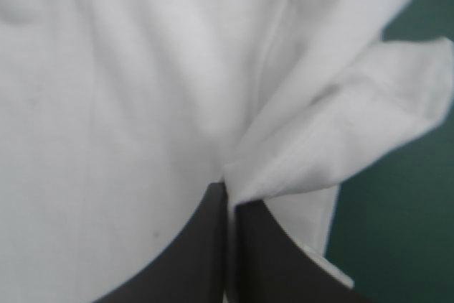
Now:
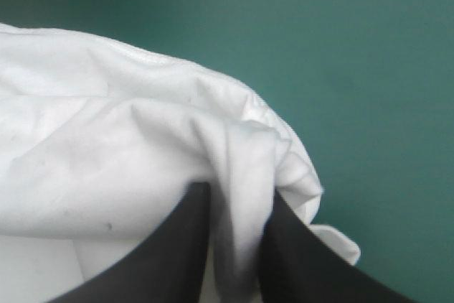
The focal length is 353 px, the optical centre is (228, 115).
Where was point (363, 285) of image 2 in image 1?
on the gripper
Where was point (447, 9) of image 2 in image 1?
out of view
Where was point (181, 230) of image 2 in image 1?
on the gripper
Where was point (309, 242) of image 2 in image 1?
on the gripper
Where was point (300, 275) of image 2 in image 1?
on the gripper
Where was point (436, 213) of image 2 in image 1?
out of view
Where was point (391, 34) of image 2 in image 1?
out of view
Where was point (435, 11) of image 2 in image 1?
out of view
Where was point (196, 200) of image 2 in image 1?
on the gripper
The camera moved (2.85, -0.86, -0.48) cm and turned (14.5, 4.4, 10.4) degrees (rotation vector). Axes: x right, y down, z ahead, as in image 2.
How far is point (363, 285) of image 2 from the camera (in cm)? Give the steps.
In image 1: it moves with the camera, so can't triangulate
Depth by eye: about 6.6 cm
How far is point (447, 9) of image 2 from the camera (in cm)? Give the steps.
In image 1: out of view, so can't triangulate
Depth by eye: about 17.1 cm
